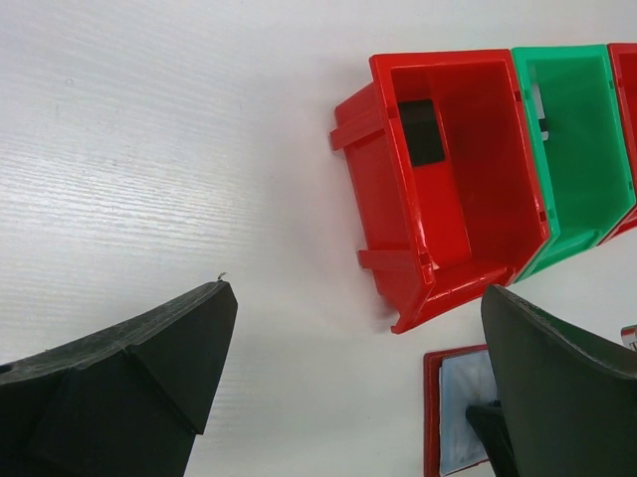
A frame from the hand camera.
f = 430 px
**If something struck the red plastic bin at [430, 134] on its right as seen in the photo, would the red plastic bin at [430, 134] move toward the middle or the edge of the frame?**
The middle.

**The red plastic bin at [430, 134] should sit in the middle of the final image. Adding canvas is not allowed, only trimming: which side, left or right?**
Left.

